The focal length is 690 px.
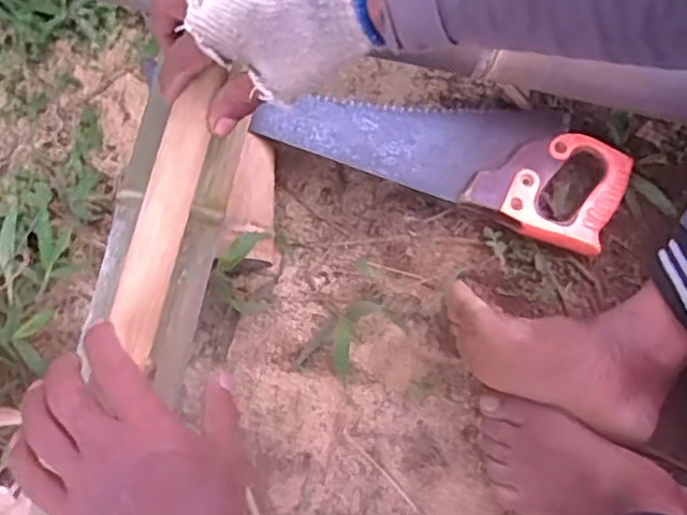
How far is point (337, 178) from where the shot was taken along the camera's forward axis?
2.277ft

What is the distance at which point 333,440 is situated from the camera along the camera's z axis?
63.4cm

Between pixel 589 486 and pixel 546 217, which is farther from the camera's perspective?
pixel 546 217

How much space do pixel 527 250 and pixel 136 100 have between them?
42.3 centimetres

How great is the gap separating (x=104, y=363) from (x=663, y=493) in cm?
43.9

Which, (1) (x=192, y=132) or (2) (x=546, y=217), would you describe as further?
(2) (x=546, y=217)

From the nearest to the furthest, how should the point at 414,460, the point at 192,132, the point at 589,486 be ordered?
the point at 192,132 → the point at 589,486 → the point at 414,460

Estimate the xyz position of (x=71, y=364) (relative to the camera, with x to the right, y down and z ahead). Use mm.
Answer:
(-166, 65, 421)

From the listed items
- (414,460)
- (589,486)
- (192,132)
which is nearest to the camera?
(192,132)

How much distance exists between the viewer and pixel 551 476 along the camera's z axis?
0.59 m

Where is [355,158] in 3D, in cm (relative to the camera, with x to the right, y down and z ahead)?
(1.2, -9.3, 64.3)

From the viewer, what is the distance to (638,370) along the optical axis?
0.61 metres

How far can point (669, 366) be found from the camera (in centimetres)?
60.2

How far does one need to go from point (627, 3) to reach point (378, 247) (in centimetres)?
36.9

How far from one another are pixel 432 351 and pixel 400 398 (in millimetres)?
53

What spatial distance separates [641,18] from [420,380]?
0.39 m

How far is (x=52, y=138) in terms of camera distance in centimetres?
70.3

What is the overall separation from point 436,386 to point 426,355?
0.03 m

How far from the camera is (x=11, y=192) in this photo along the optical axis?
67.9cm

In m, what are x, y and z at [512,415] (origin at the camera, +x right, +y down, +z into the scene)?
(0.152, 0.143, 0.622)

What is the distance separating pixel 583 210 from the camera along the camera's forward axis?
25.73 inches

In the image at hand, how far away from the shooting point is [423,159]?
0.65 meters

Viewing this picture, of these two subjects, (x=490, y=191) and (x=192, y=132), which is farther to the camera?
(x=490, y=191)
